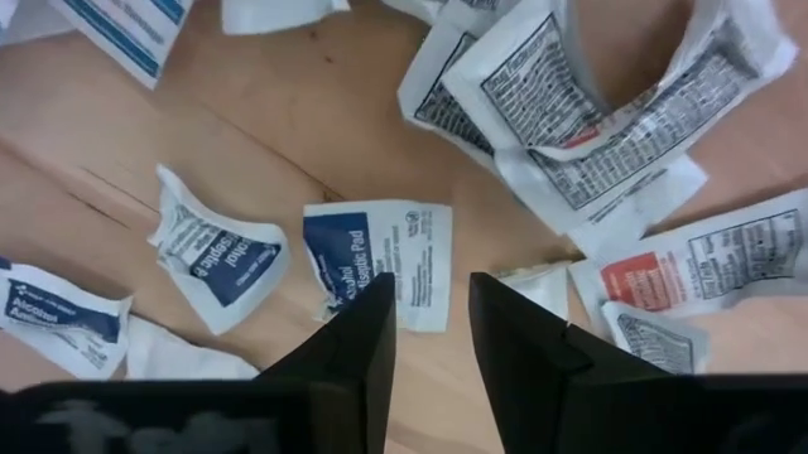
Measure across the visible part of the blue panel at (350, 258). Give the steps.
Physical size: about 1.6 cm
Edges: (317, 264), (371, 256)
Apparent size = sqrt((371 - 317)^2 + (264 - 256)^2) = 55 px
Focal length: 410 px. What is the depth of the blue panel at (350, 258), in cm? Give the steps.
Distance = focal length * physical size / apparent size = 410 * 1.6 / 55 = 11.9 cm
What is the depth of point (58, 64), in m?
0.11
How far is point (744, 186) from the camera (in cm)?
9.8
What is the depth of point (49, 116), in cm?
11.4
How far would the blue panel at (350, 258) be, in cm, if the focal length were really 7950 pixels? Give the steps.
Distance = focal length * physical size / apparent size = 7950 * 1.6 / 55 = 231.3 cm
